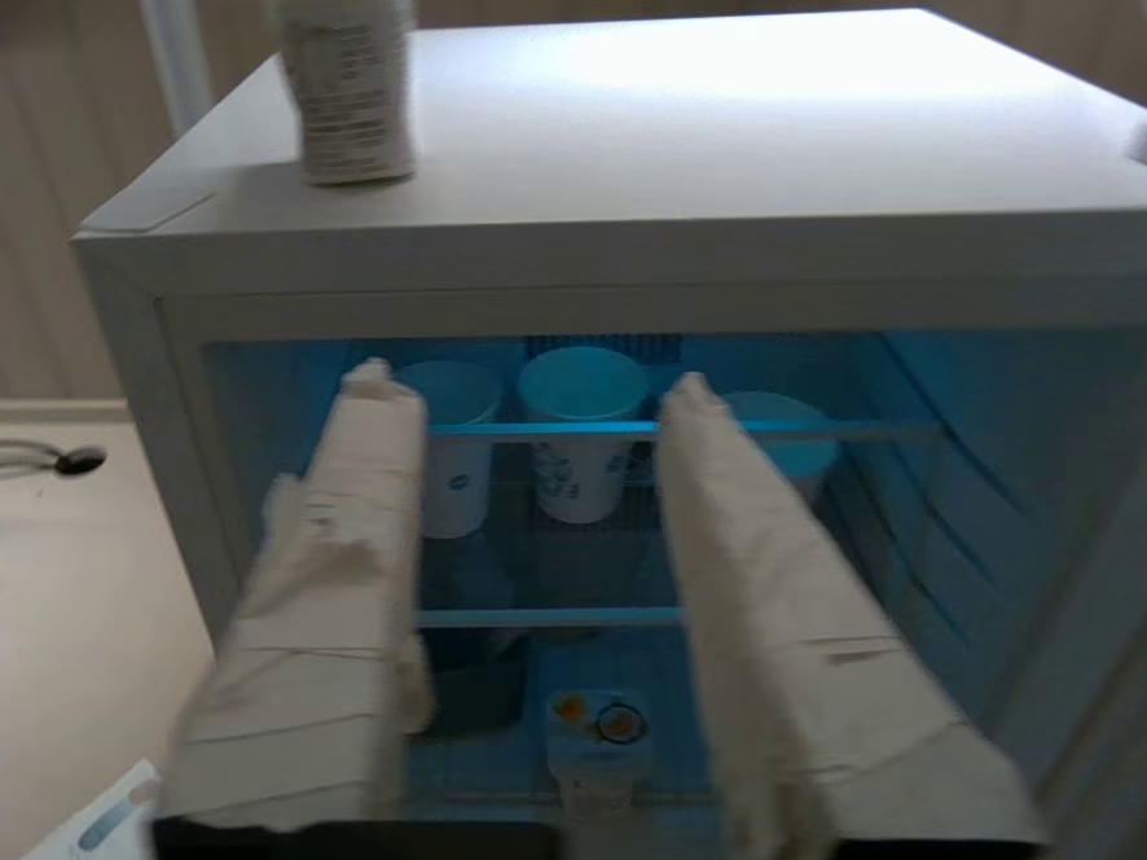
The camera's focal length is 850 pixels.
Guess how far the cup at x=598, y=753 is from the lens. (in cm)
50.1 cm

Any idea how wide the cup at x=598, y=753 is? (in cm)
6.3 cm

